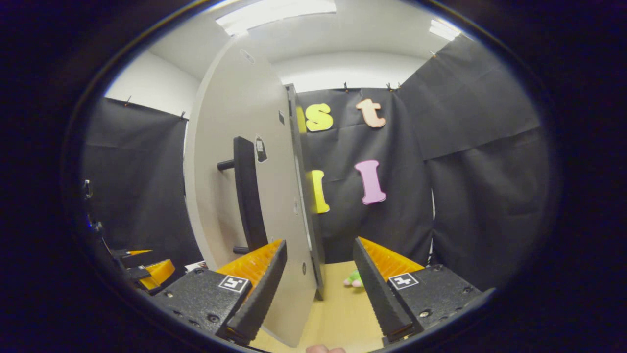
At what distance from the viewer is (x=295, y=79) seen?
1027mm

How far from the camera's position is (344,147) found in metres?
0.908

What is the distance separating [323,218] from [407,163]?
63.4 cm

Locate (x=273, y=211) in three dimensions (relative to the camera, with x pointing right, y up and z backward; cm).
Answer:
(-6.8, -5.8, -24.8)

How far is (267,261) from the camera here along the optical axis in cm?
10.7

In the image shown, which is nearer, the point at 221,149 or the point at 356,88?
the point at 221,149

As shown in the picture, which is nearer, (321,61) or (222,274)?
(222,274)

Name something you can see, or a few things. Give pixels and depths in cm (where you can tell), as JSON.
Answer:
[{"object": "dark bar handle", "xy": [248, 196]}, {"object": "small green plush toy", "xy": [354, 280], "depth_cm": 47.4}]

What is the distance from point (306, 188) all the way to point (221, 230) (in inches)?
12.13

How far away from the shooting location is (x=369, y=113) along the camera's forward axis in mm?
902

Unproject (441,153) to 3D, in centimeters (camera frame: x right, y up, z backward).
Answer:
(72.1, 17.1, -66.0)

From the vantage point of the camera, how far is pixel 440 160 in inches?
26.74

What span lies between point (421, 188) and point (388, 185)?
22.6cm

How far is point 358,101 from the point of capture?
0.928 m

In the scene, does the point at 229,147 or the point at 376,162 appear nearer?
the point at 229,147

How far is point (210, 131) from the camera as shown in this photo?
12.7 cm

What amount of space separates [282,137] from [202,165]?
25.8 cm

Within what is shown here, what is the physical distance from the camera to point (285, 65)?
106.7cm
